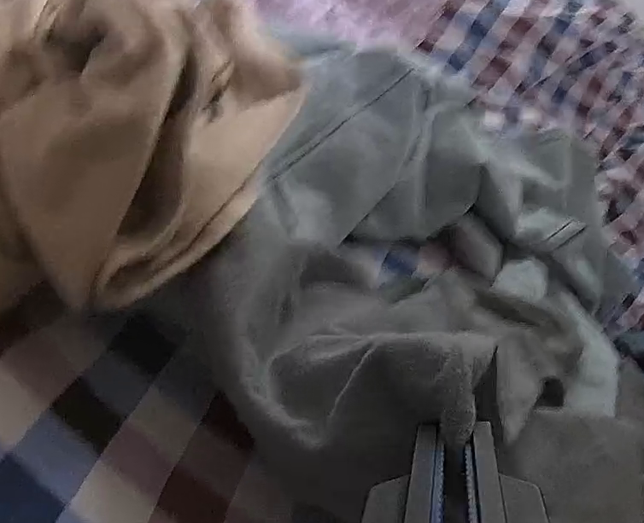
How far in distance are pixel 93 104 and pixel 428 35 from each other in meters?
0.56

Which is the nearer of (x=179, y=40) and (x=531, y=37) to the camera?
(x=179, y=40)

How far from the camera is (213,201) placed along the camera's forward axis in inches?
7.01

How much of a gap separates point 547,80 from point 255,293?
2.082 ft

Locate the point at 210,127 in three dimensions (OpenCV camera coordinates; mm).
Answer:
(-45, -52, 201)

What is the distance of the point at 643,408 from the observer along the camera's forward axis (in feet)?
1.14

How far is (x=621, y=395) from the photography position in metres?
0.35

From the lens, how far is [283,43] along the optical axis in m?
0.36

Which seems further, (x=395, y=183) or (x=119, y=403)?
(x=395, y=183)

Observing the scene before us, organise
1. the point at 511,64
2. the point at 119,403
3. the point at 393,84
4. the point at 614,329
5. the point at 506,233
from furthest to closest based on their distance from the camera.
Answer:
the point at 511,64 → the point at 614,329 → the point at 506,233 → the point at 393,84 → the point at 119,403

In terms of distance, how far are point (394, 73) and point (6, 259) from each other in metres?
0.28

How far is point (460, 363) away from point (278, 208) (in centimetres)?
17.2

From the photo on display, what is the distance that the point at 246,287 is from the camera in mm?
183

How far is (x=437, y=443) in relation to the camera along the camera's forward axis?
113 mm

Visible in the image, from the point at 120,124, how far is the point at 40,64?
0.05m

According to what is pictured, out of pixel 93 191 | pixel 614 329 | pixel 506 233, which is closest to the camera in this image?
pixel 93 191

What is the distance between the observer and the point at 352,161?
1.063 ft

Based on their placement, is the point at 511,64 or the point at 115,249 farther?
the point at 511,64

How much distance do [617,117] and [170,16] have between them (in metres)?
0.75

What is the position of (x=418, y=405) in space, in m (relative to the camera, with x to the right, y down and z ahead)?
(0.024, 0.037, 0.131)

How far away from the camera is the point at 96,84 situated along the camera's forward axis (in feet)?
0.46

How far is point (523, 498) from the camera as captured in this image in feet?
0.28

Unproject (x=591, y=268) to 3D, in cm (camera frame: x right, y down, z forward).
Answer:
(28.3, 0.4, 50.6)
